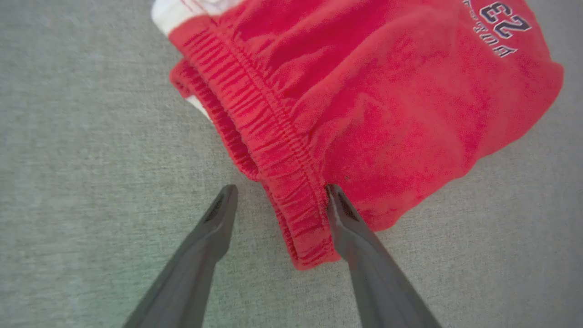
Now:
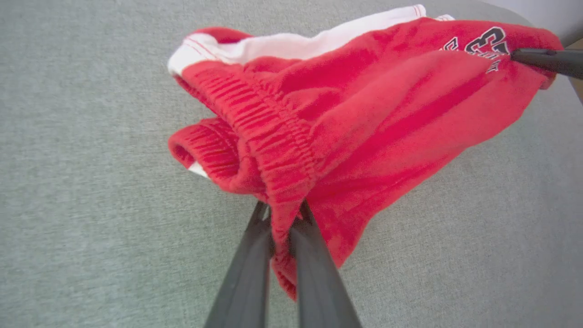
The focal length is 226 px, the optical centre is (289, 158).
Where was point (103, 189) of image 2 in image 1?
[65, 131]
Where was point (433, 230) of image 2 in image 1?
[463, 220]
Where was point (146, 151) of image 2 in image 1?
[124, 89]
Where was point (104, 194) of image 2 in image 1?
[65, 138]
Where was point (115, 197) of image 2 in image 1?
[80, 143]
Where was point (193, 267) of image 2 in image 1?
[176, 239]
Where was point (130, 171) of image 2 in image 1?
[101, 112]
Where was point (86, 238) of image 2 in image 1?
[41, 191]
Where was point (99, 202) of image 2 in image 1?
[59, 148]
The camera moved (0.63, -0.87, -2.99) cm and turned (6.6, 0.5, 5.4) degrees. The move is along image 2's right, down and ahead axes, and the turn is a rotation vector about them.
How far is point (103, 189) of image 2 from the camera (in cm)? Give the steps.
Same point in image 1: (65, 131)
Lens distortion: too large to triangulate
Depth by eye: about 12.1 cm
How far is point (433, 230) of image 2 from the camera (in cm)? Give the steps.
Same point in image 1: (463, 220)
Lens distortion: small
Without the rotation = (463, 220) rotated by (-6.6, -0.5, -5.4) degrees = (472, 231)
Parallax in x = 472 - 433 = 39 px
Pixels from centre = 472 - 289 = 183 px
Depth = (focal length * move right - pixels from centre * move ahead) / parallax = (226 * 0.63 - 183 * (-2.99)) / 39 = (142.38 - (-547.17)) / 39 = 689.55 / 39 = 17.7 cm
